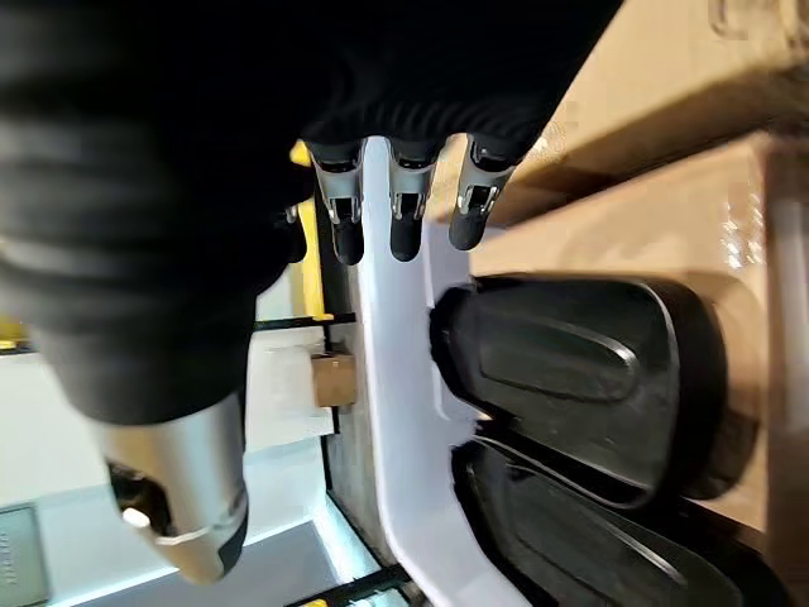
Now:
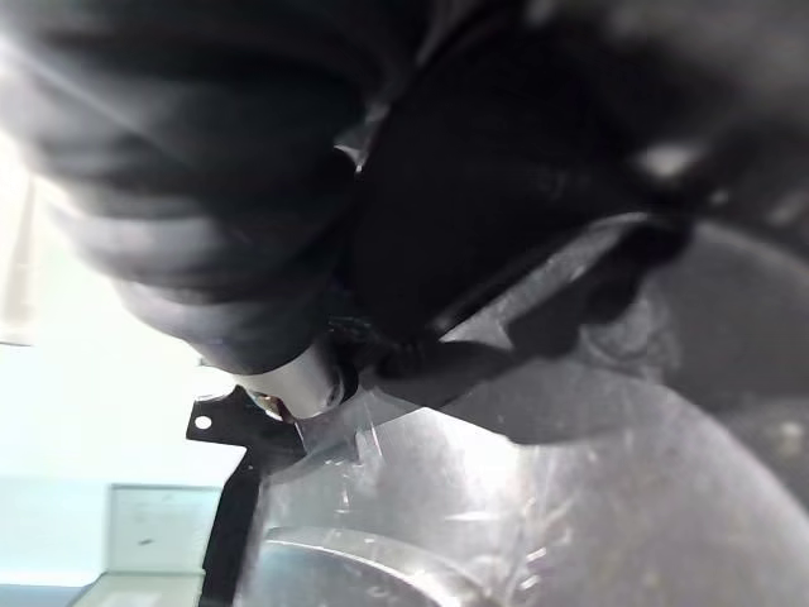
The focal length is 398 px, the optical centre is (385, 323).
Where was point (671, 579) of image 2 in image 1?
out of view
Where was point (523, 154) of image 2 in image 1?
out of view
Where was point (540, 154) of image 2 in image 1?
out of view
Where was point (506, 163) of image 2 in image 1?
out of view
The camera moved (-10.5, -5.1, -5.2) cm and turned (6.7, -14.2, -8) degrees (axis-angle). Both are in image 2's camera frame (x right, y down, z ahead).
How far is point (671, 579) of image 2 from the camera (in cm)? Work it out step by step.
In image 1: out of view, so can't triangulate
Estimated depth ~ 9.0 cm
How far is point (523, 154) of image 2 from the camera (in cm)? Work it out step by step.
In image 1: out of view, so can't triangulate
Estimated depth ~ 12.3 cm
